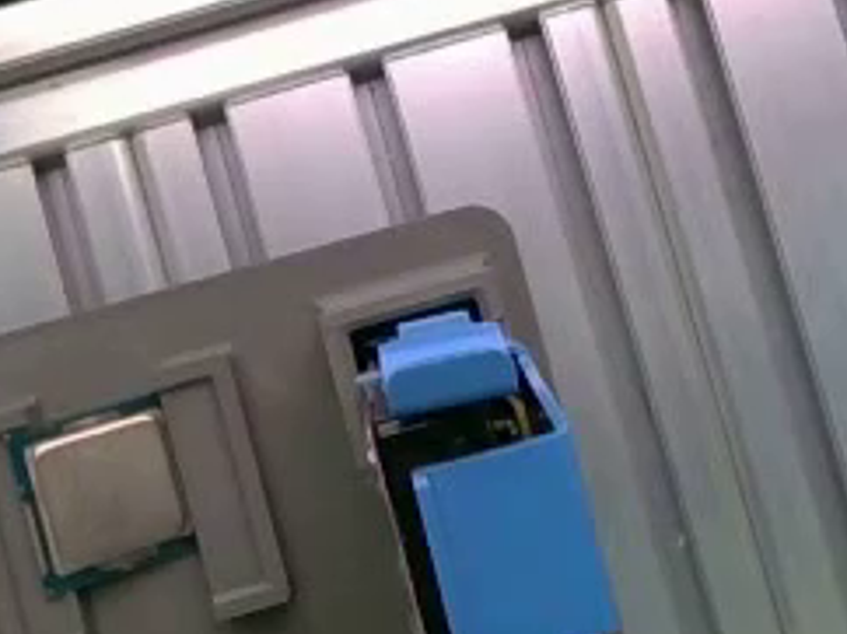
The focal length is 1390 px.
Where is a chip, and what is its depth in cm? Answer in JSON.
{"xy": [103, 495], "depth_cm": 31.0}
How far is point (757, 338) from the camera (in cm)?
33.4
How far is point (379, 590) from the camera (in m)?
0.319
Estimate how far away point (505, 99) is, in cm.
33.5
